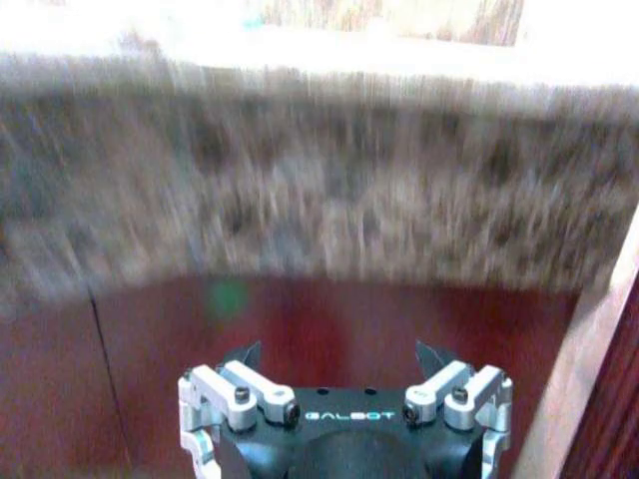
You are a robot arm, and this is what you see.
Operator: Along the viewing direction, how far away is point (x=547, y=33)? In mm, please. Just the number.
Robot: 601
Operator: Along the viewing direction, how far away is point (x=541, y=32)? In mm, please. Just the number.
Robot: 614
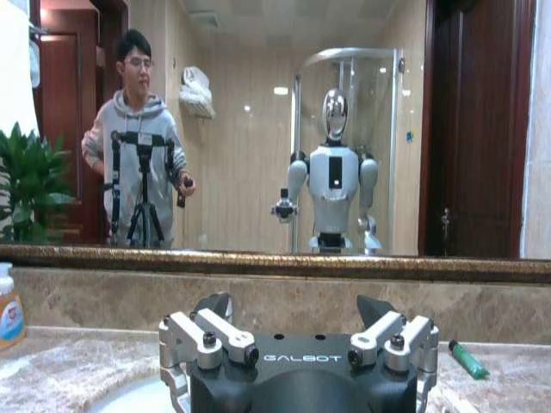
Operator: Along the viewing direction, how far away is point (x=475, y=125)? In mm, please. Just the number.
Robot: 1560
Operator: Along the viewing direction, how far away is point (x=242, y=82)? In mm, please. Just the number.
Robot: 3078
